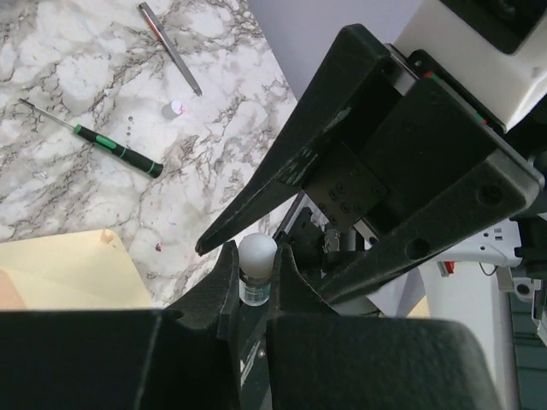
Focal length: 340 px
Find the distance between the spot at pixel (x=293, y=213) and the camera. about 63cm
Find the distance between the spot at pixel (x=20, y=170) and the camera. about 30cm
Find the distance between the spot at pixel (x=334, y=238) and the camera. about 52cm
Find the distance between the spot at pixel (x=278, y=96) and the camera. about 65cm
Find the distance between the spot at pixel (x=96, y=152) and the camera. about 36cm
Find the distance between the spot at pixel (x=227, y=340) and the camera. about 6cm
